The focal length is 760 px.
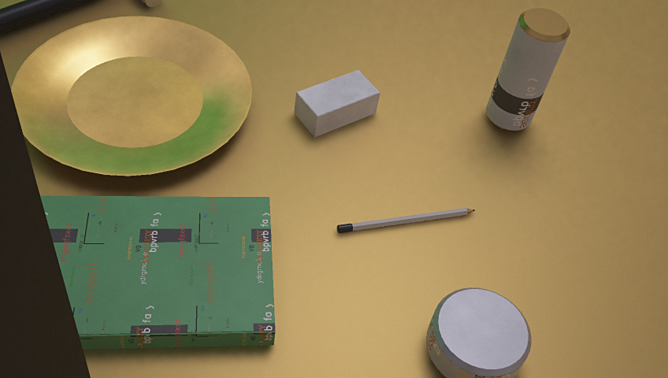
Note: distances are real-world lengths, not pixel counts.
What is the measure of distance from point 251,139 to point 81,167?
17.4 centimetres

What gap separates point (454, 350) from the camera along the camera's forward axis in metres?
0.623

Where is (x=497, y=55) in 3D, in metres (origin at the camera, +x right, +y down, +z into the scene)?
(0.202, -0.165, 0.940)

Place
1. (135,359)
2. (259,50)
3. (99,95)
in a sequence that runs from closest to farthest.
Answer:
1. (135,359)
2. (99,95)
3. (259,50)

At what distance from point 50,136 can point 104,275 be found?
184 mm

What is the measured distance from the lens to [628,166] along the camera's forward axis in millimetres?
839

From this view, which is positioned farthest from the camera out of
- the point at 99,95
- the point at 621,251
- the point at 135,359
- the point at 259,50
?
the point at 259,50

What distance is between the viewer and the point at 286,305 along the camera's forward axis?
0.674m

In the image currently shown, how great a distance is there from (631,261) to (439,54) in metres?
0.337

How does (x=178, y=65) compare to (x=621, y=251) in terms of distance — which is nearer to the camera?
(x=621, y=251)

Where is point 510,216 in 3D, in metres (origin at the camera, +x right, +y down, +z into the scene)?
(0.178, 0.028, 0.771)

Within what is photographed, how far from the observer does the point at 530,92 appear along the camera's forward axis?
31.70 inches

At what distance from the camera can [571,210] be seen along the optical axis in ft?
2.580

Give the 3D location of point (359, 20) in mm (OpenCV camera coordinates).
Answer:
(32, -212, 955)

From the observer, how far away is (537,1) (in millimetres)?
1027

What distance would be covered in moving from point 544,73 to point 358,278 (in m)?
0.294

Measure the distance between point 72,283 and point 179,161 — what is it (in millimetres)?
165

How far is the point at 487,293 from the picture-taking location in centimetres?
66.4

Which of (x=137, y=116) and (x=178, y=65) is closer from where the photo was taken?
(x=137, y=116)

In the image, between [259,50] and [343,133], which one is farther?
[259,50]

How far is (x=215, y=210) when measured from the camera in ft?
2.310

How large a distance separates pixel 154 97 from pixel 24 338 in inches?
23.37

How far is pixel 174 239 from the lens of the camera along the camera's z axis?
678 millimetres
